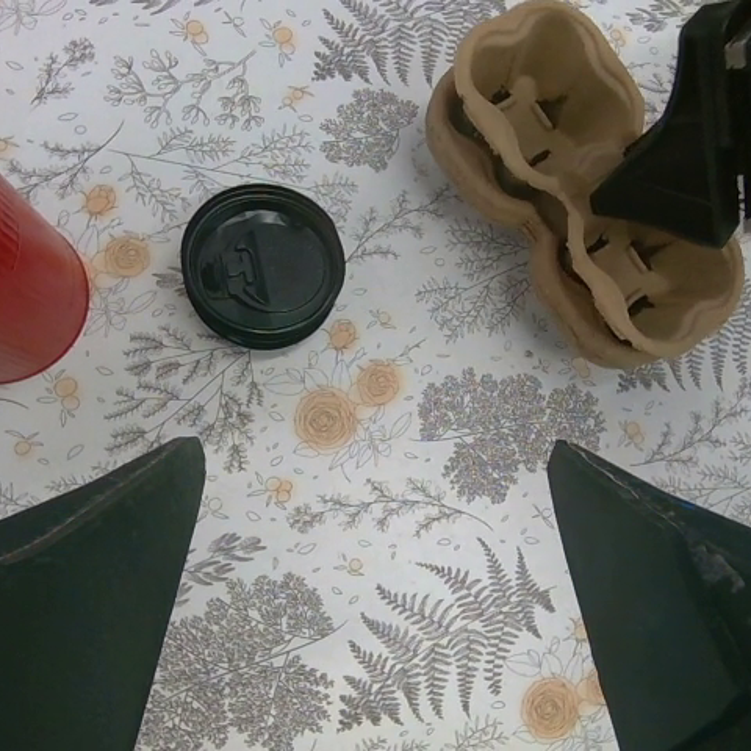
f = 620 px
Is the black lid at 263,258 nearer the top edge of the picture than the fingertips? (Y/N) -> Y.
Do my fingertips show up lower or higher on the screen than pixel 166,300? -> Lower.
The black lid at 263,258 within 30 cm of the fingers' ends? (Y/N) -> Y.
